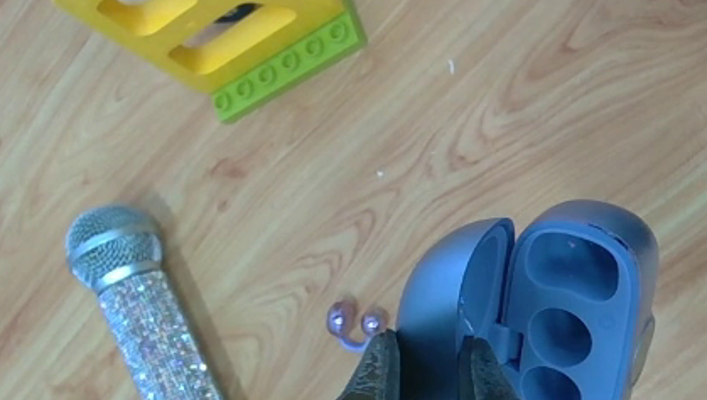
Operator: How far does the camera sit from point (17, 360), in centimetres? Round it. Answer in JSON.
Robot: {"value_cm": 52}
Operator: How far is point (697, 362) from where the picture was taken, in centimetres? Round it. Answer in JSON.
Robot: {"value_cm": 29}
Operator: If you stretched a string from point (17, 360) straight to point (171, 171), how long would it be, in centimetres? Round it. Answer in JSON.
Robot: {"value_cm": 19}
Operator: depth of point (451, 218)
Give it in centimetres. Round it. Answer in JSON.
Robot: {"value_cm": 36}
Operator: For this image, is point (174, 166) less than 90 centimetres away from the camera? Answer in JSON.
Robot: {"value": true}
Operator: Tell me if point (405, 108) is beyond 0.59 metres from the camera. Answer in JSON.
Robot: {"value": false}
